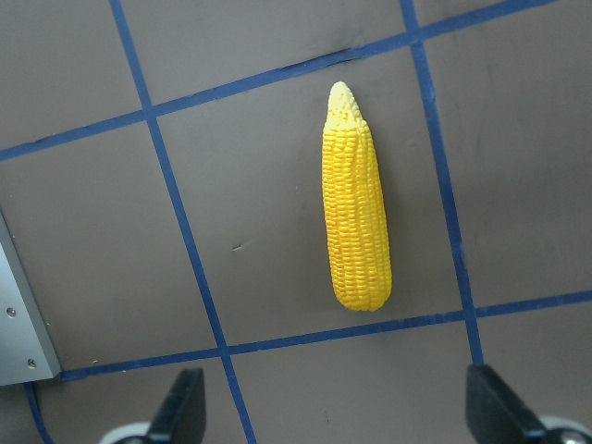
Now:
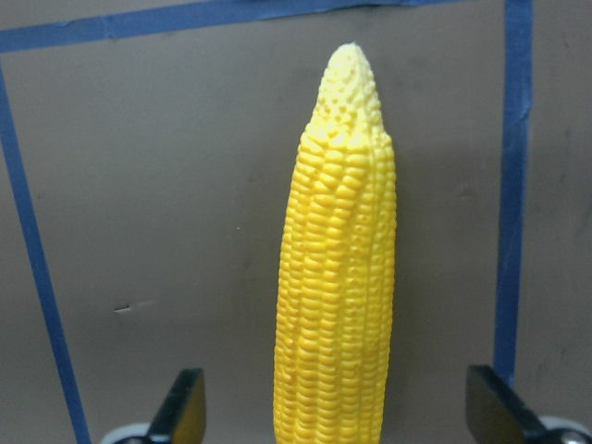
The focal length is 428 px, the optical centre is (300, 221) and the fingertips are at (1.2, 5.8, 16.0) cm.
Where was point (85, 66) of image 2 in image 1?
[204, 115]
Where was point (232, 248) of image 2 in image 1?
[294, 199]
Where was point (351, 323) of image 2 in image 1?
[363, 214]
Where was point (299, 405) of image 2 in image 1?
[344, 263]
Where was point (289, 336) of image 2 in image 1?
[334, 228]
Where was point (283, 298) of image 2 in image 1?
[327, 210]
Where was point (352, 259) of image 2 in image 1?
[358, 181]
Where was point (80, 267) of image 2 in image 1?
[209, 227]
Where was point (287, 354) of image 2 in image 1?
[334, 238]
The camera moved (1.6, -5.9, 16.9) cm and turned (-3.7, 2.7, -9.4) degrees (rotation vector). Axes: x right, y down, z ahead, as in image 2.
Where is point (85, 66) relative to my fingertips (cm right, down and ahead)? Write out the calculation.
In image 1: (204, 115)
Lens distortion: small
Without the rotation = (204, 115) rotated by (3.7, -2.7, 9.4) degrees = (202, 67)
Shift in x = 202 - 85 = 117 px
Pixels from centre = 202 - 300 = -98 px
Depth = (focal length * move right - pixels from centre * move ahead) / shift = (428 * 1.6 - (-98) * 16.9) / 117 = (684.8 - (-1656.2)) / 117 = 2341 / 117 = 20.0 cm
Right of the camera = (x - centre x) * depth / focal length = (85 - 300) * 20.0 / 428 = -10.0 cm
Down from the camera = (y - centre y) * depth / focal length = (66 - 221) * 20.0 / 428 = -7.2 cm
Offset = (right, down, depth) - fingertips = (-10.0, -7.2, 20.0) - (1.2, 5.8, 16.0) = (-11.2, -13.0, 4.0) cm
Is that point where the fingertips would close? no
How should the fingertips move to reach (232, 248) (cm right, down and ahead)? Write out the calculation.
In image 1: (294, 199)
Lens distortion: small
Without the rotation = (294, 199) rotated by (3.7, -2.7, 9.4) degrees = (280, 169)
Shift in y = 169 - 248 = -79 px
Pixels from centre = 169 - 221 = -52 px
Depth = (focal length * move down - pixels from centre * move ahead) / shift = (428 * (-5.9) - (-52) * 16.9) / (-79) = (-2525.2 - (-878.8)) / (-79) = -1646.4 / (-79) = 20.8 cm
Right of the camera = (x - centre x) * depth / focal length = (232 - 300) * 20.8 / 428 = -3.3 cm
Down from the camera = (y - centre y) * depth / focal length = (248 - 221) * 20.8 / 428 = 1.3 cm
Offset = (right, down, depth) - fingertips = (-3.3, 1.3, 20.8) - (1.2, 5.8, 16.0) = (-4.5, -4.5, 4.8) cm
Is that point where the fingertips would close? no
